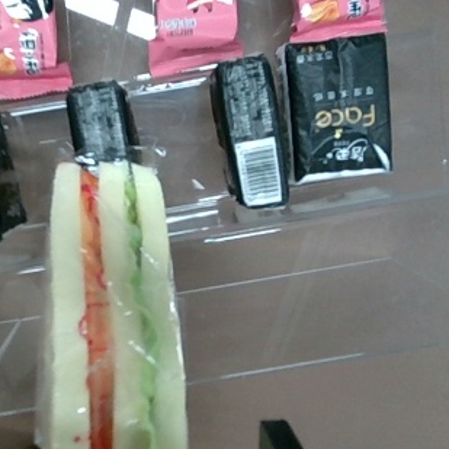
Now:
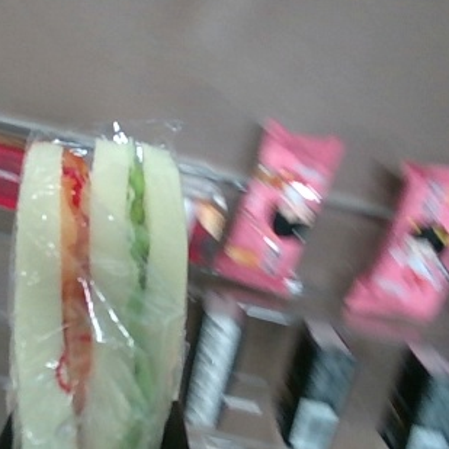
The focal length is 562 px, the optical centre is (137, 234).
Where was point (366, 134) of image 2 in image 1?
out of view
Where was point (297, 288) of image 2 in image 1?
hidden
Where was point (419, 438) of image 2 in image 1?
[241, 150]
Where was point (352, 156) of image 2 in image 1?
out of view
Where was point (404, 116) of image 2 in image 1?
out of view
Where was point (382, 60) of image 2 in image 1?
out of view
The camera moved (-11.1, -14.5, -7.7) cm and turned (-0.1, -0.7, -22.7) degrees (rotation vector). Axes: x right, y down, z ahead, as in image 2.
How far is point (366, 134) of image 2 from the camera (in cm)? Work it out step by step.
Match in image 1: out of view, so can't triangulate
Depth ≈ 45.5 cm
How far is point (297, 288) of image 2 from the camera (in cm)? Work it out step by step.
Match in image 1: hidden, so can't triangulate
Depth ≈ 47.3 cm
